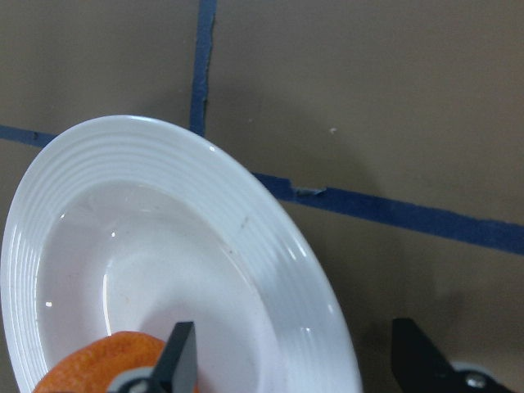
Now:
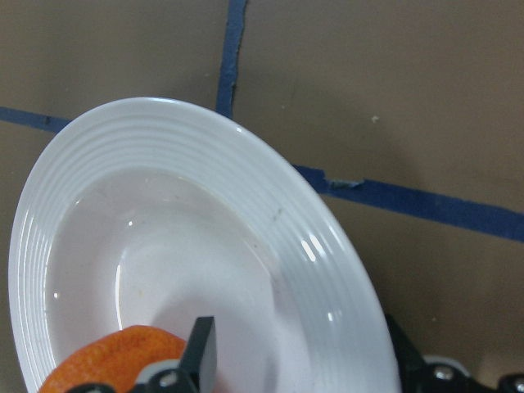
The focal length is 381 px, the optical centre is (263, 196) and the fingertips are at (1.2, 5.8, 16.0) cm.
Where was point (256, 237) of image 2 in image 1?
[228, 244]
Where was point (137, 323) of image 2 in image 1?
[124, 329]
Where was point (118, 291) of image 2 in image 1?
[105, 299]
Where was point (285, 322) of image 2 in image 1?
[261, 323]
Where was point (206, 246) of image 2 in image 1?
[187, 253]
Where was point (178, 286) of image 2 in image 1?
[163, 292]
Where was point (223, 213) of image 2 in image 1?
[199, 222]
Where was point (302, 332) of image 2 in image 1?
[274, 333]
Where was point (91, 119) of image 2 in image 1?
[74, 135]
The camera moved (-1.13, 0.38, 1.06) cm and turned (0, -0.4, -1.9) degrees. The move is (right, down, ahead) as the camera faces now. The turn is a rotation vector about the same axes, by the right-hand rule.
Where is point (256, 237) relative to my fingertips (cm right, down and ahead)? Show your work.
Match in image 1: (228, 244)
Lens distortion: small
With the camera's turn undone = (228, 244) rotated by (0, 0.4, 1.9) degrees = (229, 243)
Disparity in x = 229 − 256 = -27 px
Pixels from centre = 229 − 263 = -34 px
Depth = (focal length × move right − pixels from centre × move ahead) / disparity = (381 × (-1.13) − (-34) × 1.06) / (-27) = (-430.53 − (-36.04)) / (-27) = -394.49 / (-27) = 14.6 cm
Right of the camera = (x − centre x) × depth / focal length = (256 − 263) × 14.6 / 381 = -0.3 cm
Down from the camera = (y − centre y) × depth / focal length = (237 − 196) × 14.6 / 381 = 1.6 cm
Offset = (right, down, depth) − fingertips = (-0.3, 1.6, 14.6) − (1.2, 5.8, 16.0) = (-1.5, -4.2, -1.4) cm
Would the fingertips close on that exact spot? no
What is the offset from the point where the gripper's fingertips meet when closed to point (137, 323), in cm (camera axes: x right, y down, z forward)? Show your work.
Match in image 1: (124, 329)
Lens distortion: small
With the camera's turn undone = (124, 329) rotated by (0, 0.4, 1.9) degrees = (123, 324)
Disparity in x = 123 − 137 = -14 px
Pixels from centre = 123 − 263 = -140 px
Depth = (focal length × move right − pixels from centre × move ahead) / disparity = (381 × (-1.13) − (-140) × 1.06) / (-14) = (-430.53 − (-148.4)) / (-14) = -282.13 / (-14) = 20.2 cm
Right of the camera = (x − centre x) × depth / focal length = (137 − 263) × 20.2 / 381 = -6.7 cm
Down from the camera = (y − centre y) × depth / focal length = (323 − 196) × 20.2 / 381 = 6.7 cm
Offset = (right, down, depth) − fingertips = (-6.7, 6.7, 20.2) − (1.2, 5.8, 16.0) = (-7.9, 0.9, 4.2) cm
Would the fingertips close on that exact spot? no
